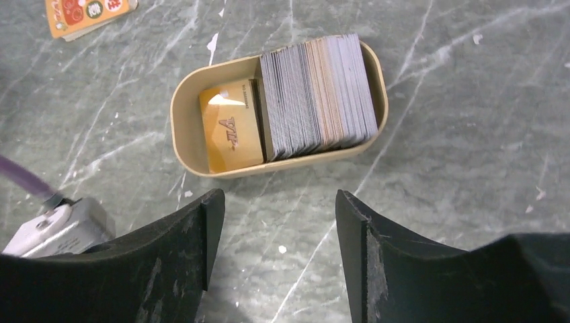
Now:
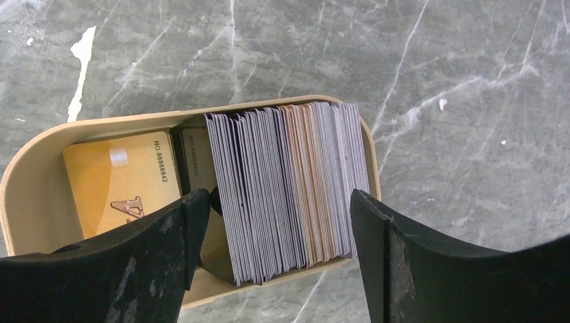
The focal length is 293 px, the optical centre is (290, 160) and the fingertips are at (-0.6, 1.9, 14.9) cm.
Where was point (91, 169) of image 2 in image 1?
[210, 103]
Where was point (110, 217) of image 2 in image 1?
[218, 129]
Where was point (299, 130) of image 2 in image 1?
[315, 56]
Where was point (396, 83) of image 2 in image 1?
[423, 29]
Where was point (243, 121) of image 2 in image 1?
[280, 55]
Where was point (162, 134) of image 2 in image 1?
[246, 81]
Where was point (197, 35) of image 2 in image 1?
[270, 25]
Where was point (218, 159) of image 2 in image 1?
[266, 82]
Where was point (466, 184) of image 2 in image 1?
[517, 109]
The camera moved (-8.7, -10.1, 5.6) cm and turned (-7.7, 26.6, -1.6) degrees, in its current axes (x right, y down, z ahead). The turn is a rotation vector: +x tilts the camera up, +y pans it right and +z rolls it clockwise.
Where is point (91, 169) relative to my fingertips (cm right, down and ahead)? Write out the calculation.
In image 1: (210, 103)
Lens distortion: small
Corrected for the turn = (210, 103) rotated by (7.7, -26.6, 1.6) degrees = (21, 30)
Parallax in y = 30 - 169 = -139 px
Pixels from centre = 30 - 160 = -130 px
Depth = (focal length * move down - pixels from centre * move ahead) / parallax = (293 * (-10.1) - (-130) * 5.6) / (-139) = (-2959.3 - (-728)) / (-139) = -2231.3 / (-139) = 16.1 cm
Right of the camera = (x - centre x) * depth / focal length = (91 - 290) * 16.1 / 293 = -10.9 cm
Down from the camera = (y - centre y) * depth / focal length = (169 - 160) * 16.1 / 293 = 0.5 cm
Offset = (right, down, depth) - fingertips = (-10.9, 0.5, 16.1) - (-0.6, 1.9, 14.9) = (-10.3, -1.4, 1.2) cm
Between the fingers? no
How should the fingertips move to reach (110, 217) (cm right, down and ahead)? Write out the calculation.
In image 1: (218, 129)
Lens distortion: small
Corrected for the turn = (218, 129) rotated by (7.7, -26.6, 1.6) degrees = (37, 68)
Parallax in y = 68 - 217 = -149 px
Pixels from centre = 68 - 160 = -92 px
Depth = (focal length * move down - pixels from centre * move ahead) / parallax = (293 * (-10.1) - (-92) * 5.6) / (-149) = (-2959.3 - (-515.2)) / (-149) = -2444.1 / (-149) = 16.4 cm
Right of the camera: about -10.2 cm
Down from the camera: about 3.3 cm
Offset = (right, down, depth) - fingertips = (-10.2, 3.3, 16.4) - (-0.6, 1.9, 14.9) = (-9.6, 1.4, 1.5) cm
Between the fingers? no
